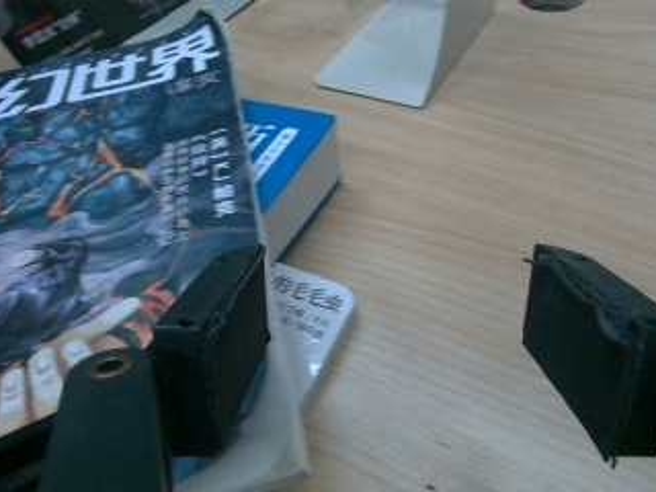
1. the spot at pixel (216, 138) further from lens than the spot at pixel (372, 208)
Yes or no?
No.
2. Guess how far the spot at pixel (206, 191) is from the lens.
178 millimetres.
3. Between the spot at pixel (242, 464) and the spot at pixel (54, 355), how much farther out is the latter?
32 millimetres.
